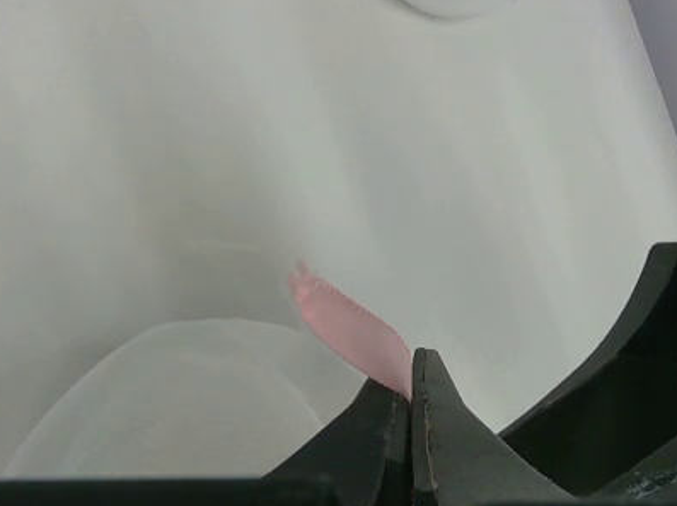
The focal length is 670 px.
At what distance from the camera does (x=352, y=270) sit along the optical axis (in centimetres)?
37.2

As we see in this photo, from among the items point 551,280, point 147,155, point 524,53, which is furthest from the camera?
point 524,53

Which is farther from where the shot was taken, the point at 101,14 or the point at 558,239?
the point at 558,239

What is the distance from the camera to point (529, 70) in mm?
517

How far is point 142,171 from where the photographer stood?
31.9cm

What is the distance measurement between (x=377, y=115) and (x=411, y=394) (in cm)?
31.8

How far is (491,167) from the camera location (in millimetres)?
461

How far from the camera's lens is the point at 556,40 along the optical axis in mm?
551

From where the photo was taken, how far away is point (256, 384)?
32.3 centimetres

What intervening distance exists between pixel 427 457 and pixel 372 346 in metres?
0.044

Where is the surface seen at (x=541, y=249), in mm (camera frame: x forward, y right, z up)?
(471, 147, 3)

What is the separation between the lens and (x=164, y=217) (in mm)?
319

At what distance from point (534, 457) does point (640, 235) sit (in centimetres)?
41.4

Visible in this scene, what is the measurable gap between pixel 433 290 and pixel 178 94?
180 mm

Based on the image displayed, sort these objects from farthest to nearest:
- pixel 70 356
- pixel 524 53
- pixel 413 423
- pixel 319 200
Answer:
1. pixel 524 53
2. pixel 319 200
3. pixel 70 356
4. pixel 413 423

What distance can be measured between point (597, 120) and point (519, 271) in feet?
0.632

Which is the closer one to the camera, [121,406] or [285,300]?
[121,406]

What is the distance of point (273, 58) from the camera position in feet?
1.240

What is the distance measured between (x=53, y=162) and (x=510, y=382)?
0.289 metres

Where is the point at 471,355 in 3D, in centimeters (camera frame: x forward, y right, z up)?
(40.6, 8.3, -6.4)

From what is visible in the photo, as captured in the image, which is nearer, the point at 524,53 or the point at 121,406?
the point at 121,406

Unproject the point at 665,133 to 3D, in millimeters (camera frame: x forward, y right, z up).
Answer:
(627, 320, 117)

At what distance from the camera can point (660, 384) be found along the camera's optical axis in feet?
0.681
